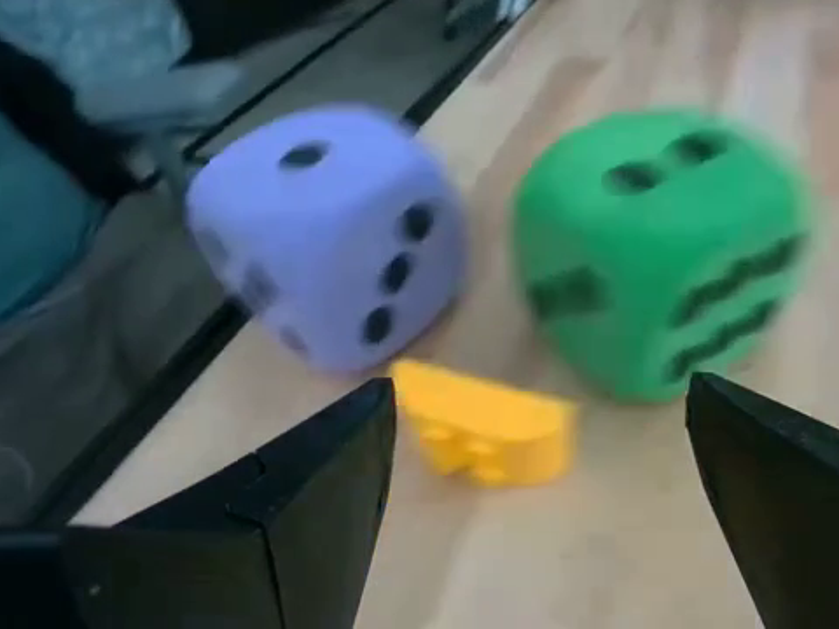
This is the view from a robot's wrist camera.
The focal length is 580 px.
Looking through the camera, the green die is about 169 mm away.
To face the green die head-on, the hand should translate 38 mm to the right and 23 mm up.
